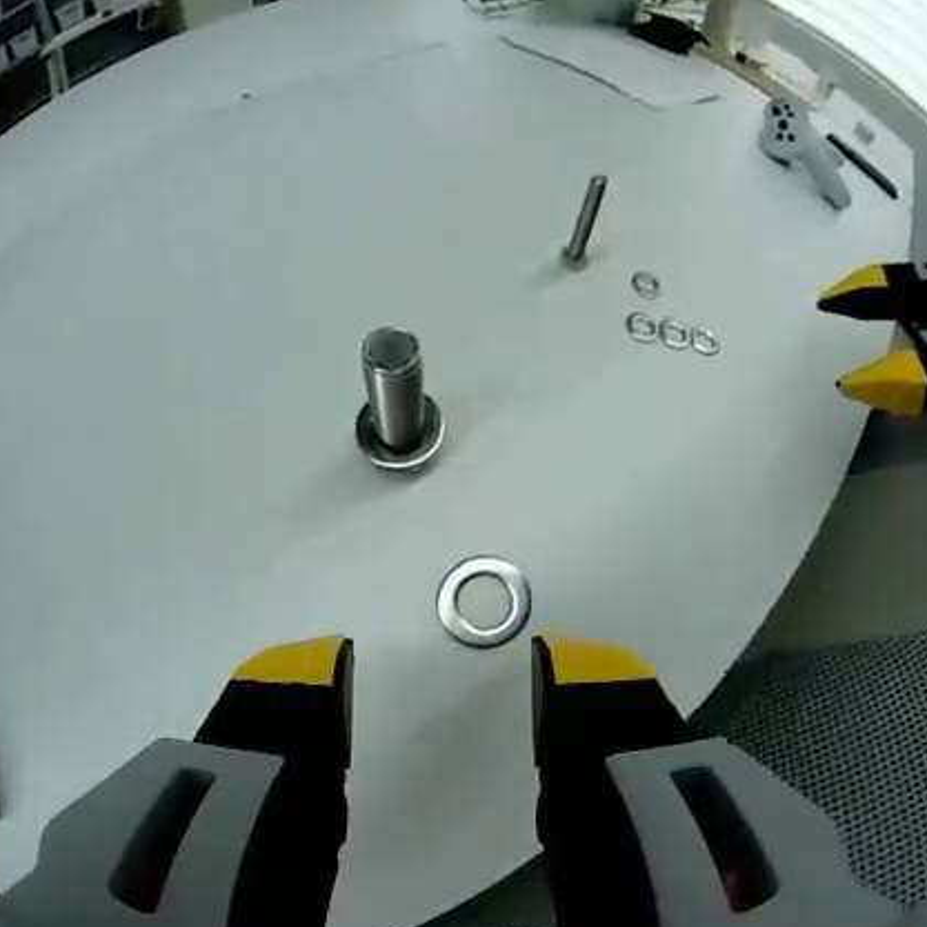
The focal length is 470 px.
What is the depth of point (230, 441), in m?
0.20
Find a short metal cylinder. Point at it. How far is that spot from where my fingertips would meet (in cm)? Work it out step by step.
Where the fingertips would meet: at (425, 612), depth ≈ 12.4 cm
Short metal cylinder: at (394, 370), depth ≈ 14.1 cm
Forward = object depth - fingertip depth = 14.1 - 12.4 = 1.7 cm
Right of the fingertips ≈ -1.0 cm
Down from the fingertips ≈ -6.9 cm
Distance = √(forward² + right² + down²) = √(1.7² + (-1.0)² + (-6.9)²) = 7.2 cm
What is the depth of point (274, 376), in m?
0.21
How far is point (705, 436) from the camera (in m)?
0.21
